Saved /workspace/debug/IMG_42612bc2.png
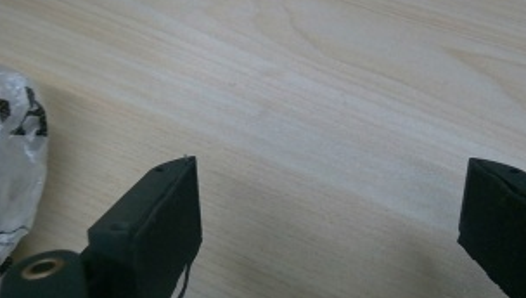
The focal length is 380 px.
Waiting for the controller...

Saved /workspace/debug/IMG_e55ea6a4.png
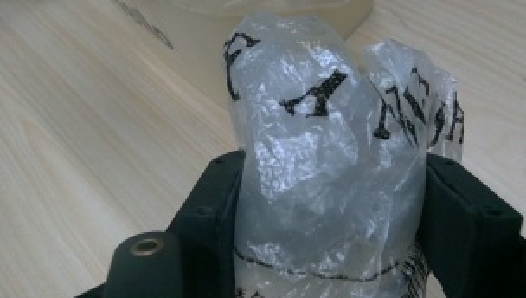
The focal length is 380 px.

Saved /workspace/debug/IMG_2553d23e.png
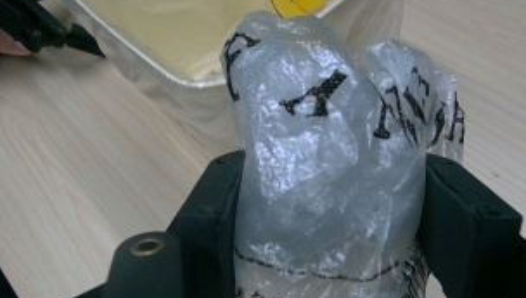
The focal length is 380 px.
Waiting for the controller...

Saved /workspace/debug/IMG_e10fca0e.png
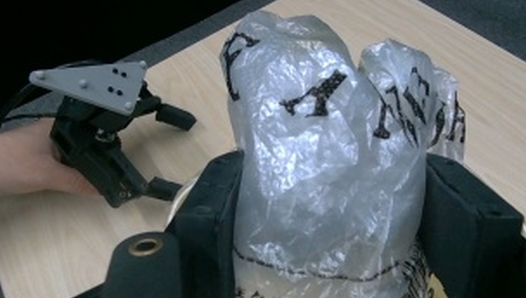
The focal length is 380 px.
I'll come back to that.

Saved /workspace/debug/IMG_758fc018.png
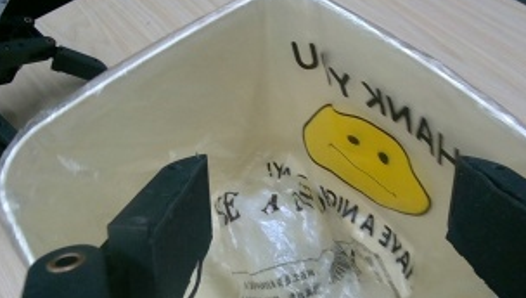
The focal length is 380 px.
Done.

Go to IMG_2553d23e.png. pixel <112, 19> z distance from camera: 0.256 m.
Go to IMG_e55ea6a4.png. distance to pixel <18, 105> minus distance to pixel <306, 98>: 0.198 m.
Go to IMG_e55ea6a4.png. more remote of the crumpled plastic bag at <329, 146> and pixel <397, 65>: Pixel <397, 65>.
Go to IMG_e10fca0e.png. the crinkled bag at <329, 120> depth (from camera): 0.085 m.
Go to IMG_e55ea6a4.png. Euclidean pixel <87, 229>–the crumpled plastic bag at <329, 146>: 0.192 m.
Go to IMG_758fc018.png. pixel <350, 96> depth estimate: 0.197 m.
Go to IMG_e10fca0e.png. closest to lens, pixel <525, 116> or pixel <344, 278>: Pixel <344, 278>.
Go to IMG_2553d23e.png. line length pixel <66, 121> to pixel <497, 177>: 0.369 m.
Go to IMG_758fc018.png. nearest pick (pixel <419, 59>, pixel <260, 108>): Pixel <419, 59>.
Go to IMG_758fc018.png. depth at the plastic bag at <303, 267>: 0.242 m.
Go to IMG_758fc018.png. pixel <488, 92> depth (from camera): 0.315 m.
